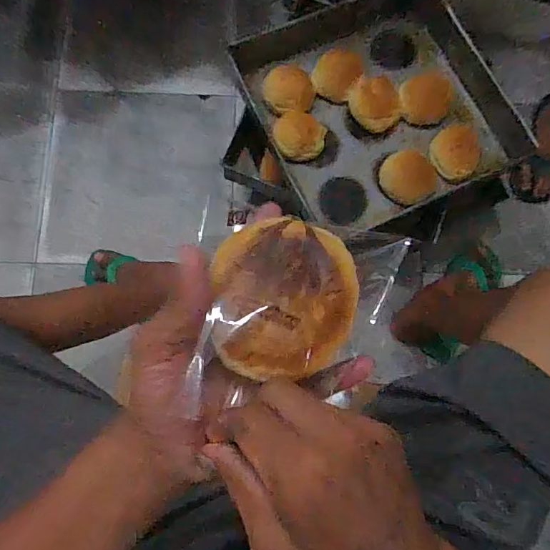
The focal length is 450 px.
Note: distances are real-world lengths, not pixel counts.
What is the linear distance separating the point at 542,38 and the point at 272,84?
654mm

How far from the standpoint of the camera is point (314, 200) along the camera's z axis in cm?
84.0

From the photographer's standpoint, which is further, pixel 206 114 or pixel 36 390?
pixel 206 114

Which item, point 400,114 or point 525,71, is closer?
point 400,114

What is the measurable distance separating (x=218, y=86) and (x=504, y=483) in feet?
3.256

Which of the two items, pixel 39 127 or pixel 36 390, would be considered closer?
pixel 36 390

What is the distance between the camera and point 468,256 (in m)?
0.958

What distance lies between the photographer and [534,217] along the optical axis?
3.392ft

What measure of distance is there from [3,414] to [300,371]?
375 millimetres

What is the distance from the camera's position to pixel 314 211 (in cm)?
83.7

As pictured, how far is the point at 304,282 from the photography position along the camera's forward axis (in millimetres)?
262

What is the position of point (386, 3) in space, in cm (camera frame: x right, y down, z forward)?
(21.9, -53.4, 92.4)

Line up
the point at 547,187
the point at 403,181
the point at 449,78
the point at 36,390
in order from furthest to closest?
the point at 547,187 → the point at 449,78 → the point at 403,181 → the point at 36,390

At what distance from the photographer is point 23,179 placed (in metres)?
0.962

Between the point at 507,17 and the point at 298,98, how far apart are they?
1.897 ft

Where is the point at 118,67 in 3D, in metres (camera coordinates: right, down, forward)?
(-0.376, -0.495, 1.085)

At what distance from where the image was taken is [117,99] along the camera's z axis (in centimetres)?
107.5

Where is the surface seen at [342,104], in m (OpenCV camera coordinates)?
(0.129, -0.324, 0.883)

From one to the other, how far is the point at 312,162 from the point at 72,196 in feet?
1.719

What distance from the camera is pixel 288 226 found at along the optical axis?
27.0 centimetres

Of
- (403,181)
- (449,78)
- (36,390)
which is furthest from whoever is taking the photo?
(449,78)

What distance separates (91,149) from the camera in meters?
0.980

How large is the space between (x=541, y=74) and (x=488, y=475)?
3.387 feet
